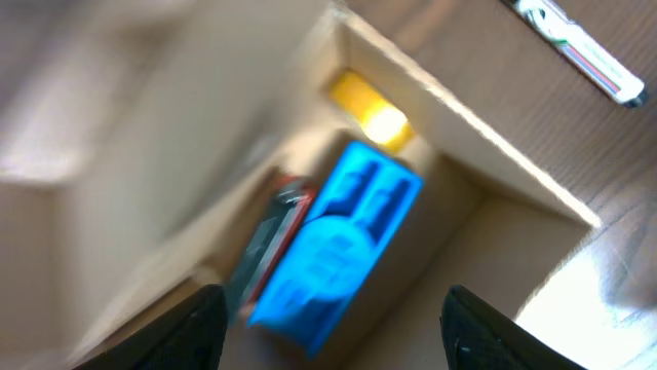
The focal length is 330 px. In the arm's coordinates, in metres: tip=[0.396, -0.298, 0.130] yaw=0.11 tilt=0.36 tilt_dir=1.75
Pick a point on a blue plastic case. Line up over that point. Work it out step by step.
Blue plastic case: pixel (359, 210)
Going straight down, the gripper lands at: (334, 222)
Error right in the image ≈ 0.016 m
Error up in the image ≈ 0.007 m
Image right, in the arm's axes = (cos(yaw), sin(yaw)) = (cos(0.11), sin(0.11)) = (0.994, 0.110)
Image up, in the arm's axes = (-sin(yaw), cos(yaw)) = (-0.110, 0.994)
Move = error right · image right + error up · image up = 0.016 · (0.994, 0.110) + 0.007 · (-0.110, 0.994) = (0.015, 0.009) m
New position = tip + move = (0.396, -0.298) + (0.015, 0.009) = (0.411, -0.289) m
Distance to move = √(0.015² + 0.009²) = 0.017 m
Lined up already (within 0.02 m)? 0.017 < 0.02, so yes
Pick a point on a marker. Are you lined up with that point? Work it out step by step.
Marker: pixel (598, 67)
Going straight down, the gripper lands at: (334, 222)
Error right in the image ≈ 0.161 m
Error up in the image ≈ 0.097 m
Image right, in the arm's axes = (cos(yaw), sin(yaw)) = (cos(0.11), sin(0.11)) = (0.994, 0.110)
Image up, in the arm's axes = (-sin(yaw), cos(yaw)) = (-0.110, 0.994)
Move = error right · image right + error up · image up = 0.161 · (0.994, 0.110) + 0.097 · (-0.110, 0.994) = (0.149, 0.114) m
New position = tip + move = (0.396, -0.298) + (0.149, 0.114) = (0.545, -0.184) m
Distance to move = √(0.149² + 0.114²) = 0.188 m
Lined up (within 0.02 m)? 0.188 ≥ 0.02, so no
